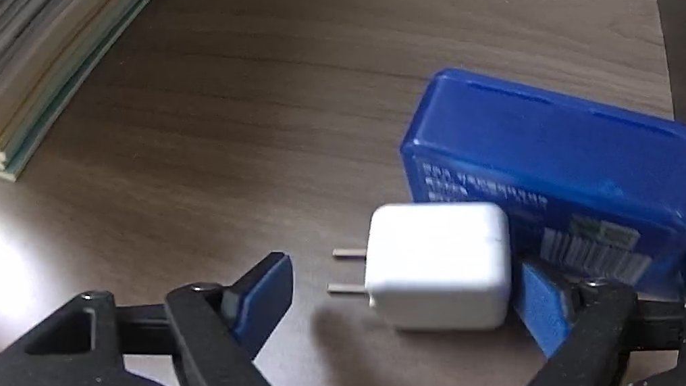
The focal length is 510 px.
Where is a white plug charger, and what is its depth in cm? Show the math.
Position in the image: (439, 264)
Edges: (366, 266), (510, 266)
Size in pixels = 510 - 366 = 144 px
True size ≈ 4.0 cm
Distance from the camera = focal length * true size / size in pixels = 510 * 4.0 / 144 = 14.2 cm
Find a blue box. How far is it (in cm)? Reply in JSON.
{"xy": [600, 188], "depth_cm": 12.2}
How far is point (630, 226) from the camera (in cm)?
12.3
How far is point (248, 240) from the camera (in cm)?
19.3
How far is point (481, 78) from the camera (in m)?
0.148
